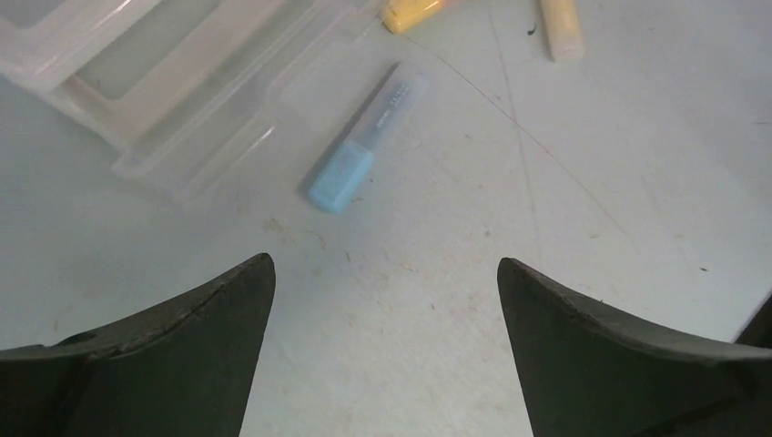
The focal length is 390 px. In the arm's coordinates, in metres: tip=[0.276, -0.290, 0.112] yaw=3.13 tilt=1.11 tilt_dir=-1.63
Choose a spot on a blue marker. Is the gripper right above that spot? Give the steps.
Blue marker: at (341, 177)
Going straight down, the gripper lands at: (371, 284)
Error right in the picture: about -0.020 m
Error up in the picture: about 0.065 m
Picture right, in the arm's axes = (cos(yaw), sin(yaw)) = (cos(3.13), sin(3.13)) = (-1.000, 0.012)
Picture up, in the arm's axes = (-sin(yaw), cos(yaw)) = (-0.012, -1.000)
Move = error right * picture right + error up * picture up = -0.020 * (-1.000, 0.012) + 0.065 * (-0.012, -1.000) = (0.019, -0.065) m
Goal = tip + move = (0.276, -0.290) + (0.019, -0.065) = (0.295, -0.355) m
Distance to move = sqrt(0.019^2 + (-0.065)^2) = 0.068 m
Lined up (within 0.02 m)? 0.068 >= 0.02, so no
